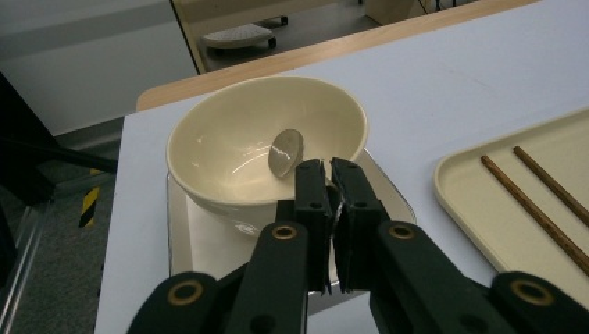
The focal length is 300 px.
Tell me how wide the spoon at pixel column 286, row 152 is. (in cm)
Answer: 2.8
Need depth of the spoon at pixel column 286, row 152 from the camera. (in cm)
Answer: 23.1
